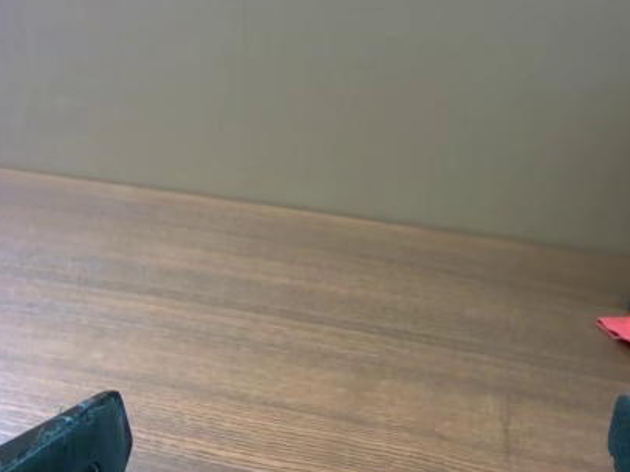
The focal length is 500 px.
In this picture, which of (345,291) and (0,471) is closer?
(0,471)

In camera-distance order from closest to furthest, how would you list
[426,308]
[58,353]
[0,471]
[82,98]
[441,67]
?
[0,471] → [58,353] → [426,308] → [441,67] → [82,98]

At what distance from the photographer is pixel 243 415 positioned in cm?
33.5

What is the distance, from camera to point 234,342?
40.0cm

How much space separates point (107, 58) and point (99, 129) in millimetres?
89

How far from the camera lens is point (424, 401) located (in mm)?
347

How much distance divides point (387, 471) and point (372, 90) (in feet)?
1.265

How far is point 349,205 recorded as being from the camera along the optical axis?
0.609 m

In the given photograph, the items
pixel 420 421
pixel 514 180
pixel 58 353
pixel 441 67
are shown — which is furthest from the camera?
pixel 514 180

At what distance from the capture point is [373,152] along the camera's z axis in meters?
0.571

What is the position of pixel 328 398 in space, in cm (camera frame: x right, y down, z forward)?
(1.1, 11.2, 34.8)

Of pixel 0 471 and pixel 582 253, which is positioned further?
pixel 582 253

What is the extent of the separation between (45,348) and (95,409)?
13.52 inches

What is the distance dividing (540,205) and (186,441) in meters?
0.438

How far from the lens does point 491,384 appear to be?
361 mm

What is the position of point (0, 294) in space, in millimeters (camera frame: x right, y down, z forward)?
(-258, 49, 453)

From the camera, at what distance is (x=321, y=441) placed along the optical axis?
0.315 metres

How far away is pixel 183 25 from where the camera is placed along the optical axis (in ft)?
1.843

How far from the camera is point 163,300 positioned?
1.478 feet

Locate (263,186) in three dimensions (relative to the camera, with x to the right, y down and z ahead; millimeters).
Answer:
(-59, -60, 627)

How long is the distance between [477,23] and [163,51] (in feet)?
1.124

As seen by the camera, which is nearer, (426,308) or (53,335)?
(53,335)

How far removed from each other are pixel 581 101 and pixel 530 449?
35.8 centimetres
